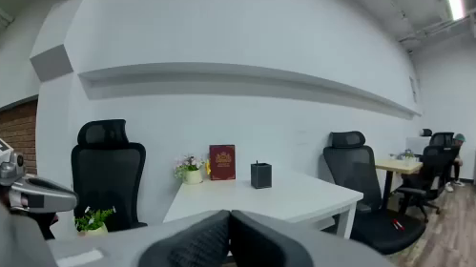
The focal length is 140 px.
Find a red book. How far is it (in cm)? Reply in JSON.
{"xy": [222, 163], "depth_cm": 88.5}
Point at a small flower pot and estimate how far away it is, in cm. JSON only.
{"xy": [190, 175], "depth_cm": 79.4}
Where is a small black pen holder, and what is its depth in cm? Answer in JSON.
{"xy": [260, 174], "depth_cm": 70.0}
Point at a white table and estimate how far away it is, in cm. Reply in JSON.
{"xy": [297, 196], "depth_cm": 56.9}
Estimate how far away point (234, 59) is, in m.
0.833
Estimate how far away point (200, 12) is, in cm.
77.2
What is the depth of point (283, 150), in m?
1.092
